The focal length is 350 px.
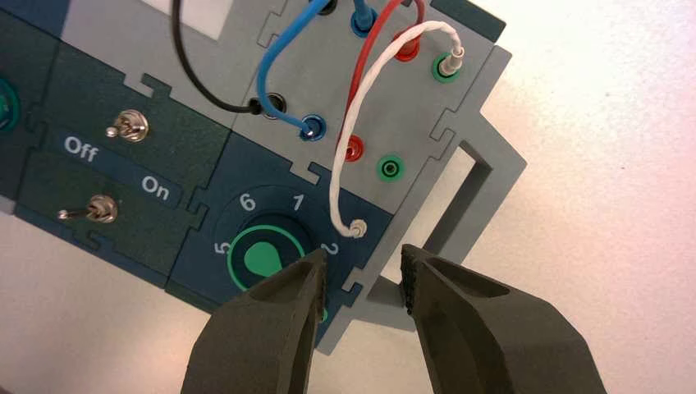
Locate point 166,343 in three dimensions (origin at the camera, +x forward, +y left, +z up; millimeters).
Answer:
(326, 169, -137)

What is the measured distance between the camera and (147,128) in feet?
0.616

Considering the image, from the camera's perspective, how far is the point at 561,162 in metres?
0.262

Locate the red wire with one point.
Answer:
(359, 67)

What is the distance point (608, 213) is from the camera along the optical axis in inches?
10.59

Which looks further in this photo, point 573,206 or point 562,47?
point 573,206

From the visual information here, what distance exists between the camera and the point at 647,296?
283 mm

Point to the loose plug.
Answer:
(359, 229)

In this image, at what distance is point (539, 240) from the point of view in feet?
0.912

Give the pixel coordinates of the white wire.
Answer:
(338, 172)

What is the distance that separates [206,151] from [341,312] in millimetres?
120

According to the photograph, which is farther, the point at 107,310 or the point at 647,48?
the point at 107,310

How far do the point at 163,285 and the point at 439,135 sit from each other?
18.4cm

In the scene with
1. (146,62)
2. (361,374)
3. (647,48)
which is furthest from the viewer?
(361,374)

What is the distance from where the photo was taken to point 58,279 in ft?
1.044

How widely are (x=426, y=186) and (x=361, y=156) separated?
3.8cm

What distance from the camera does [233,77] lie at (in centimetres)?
17.9

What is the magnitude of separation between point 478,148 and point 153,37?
0.176 meters

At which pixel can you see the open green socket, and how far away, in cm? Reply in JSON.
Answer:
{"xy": [391, 168], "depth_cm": 18.5}

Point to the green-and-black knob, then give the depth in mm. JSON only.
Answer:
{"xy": [265, 258], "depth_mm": 179}

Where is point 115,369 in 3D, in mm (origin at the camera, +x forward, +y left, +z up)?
(338, 225, -168)

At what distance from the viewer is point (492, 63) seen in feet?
0.556
